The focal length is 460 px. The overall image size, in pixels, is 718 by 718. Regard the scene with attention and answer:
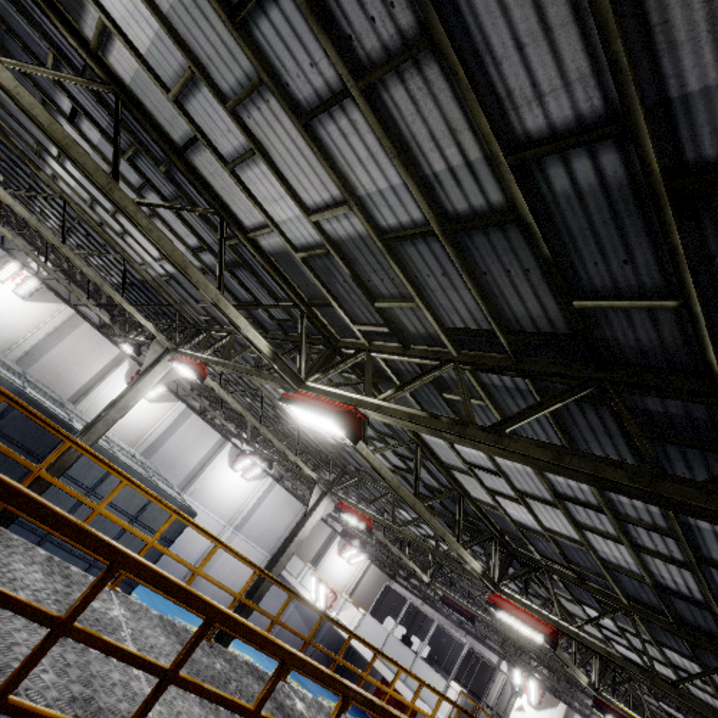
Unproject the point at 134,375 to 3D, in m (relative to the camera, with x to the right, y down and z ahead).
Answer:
(-12.74, 0.81, 27.57)

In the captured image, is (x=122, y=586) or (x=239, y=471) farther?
(x=239, y=471)

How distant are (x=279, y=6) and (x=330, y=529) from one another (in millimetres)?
36681

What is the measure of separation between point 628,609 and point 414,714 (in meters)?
30.1

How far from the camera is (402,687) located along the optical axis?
22130 mm

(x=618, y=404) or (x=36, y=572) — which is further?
(x=36, y=572)

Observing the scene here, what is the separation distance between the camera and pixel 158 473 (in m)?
25.2

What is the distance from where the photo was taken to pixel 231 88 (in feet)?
15.1

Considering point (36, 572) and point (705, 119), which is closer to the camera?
point (705, 119)

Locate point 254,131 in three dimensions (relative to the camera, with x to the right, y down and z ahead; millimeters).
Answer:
(-1120, -2493, 4931)

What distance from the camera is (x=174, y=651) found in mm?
7063

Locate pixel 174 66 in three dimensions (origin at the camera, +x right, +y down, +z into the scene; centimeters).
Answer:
(-199, -319, 493)

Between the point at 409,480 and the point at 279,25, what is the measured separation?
1165 cm

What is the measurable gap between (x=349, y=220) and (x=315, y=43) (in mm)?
1877

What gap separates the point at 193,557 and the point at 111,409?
21.1 meters

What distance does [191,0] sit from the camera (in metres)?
4.00

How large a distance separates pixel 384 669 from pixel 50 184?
24.1 m

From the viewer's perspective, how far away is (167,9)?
14.1 ft

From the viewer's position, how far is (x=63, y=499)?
17.8 m

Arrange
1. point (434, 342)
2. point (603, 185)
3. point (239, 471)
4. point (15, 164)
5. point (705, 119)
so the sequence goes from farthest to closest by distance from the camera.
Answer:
1. point (239, 471)
2. point (15, 164)
3. point (434, 342)
4. point (603, 185)
5. point (705, 119)

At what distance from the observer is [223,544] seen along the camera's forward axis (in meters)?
8.39

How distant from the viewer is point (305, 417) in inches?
284

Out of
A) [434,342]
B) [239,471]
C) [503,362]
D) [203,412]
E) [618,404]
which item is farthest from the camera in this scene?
[239,471]
